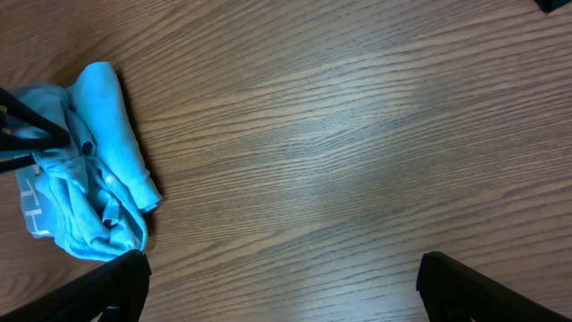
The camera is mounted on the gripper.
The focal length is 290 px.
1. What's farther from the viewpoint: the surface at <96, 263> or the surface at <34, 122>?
The more distant is the surface at <96, 263>.
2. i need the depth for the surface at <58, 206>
Estimated at 12.4 inches.
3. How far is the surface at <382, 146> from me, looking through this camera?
The depth is 11.7 inches.
